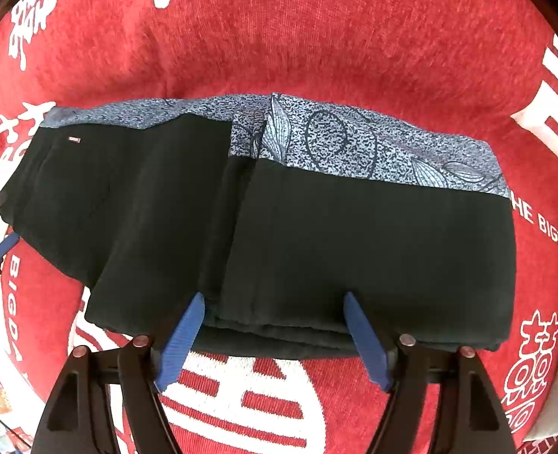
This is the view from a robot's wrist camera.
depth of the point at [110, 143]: 18.0 cm
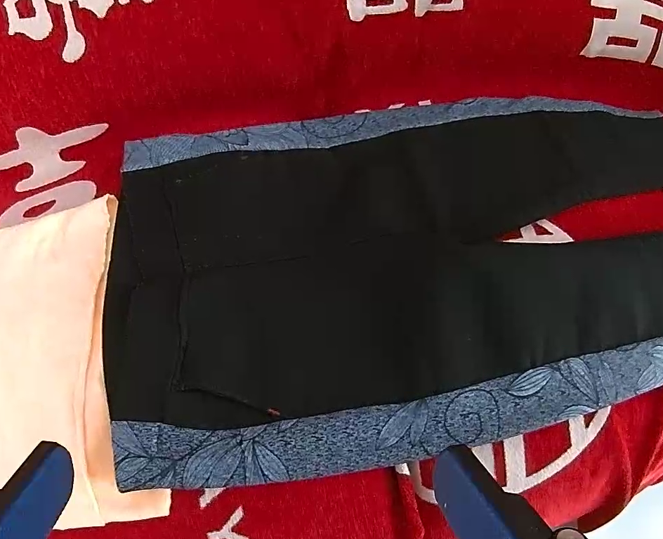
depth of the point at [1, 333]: 33.2 cm
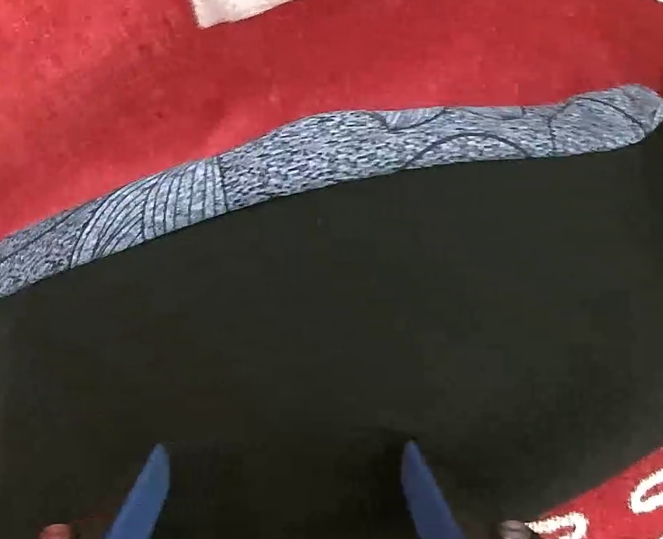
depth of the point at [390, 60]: 19.2 cm
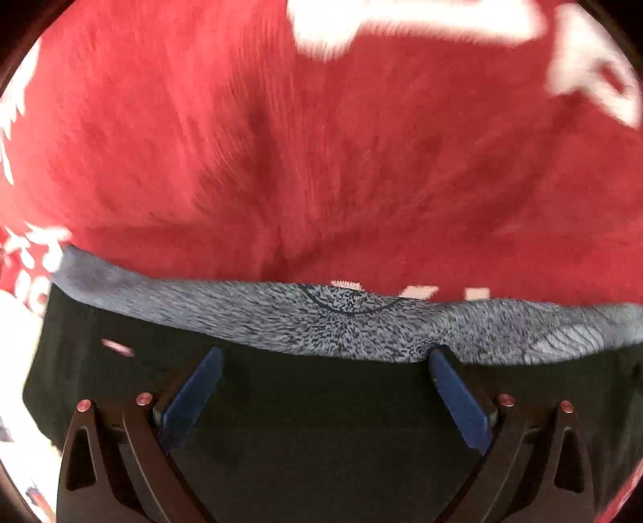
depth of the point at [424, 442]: 9.4 cm
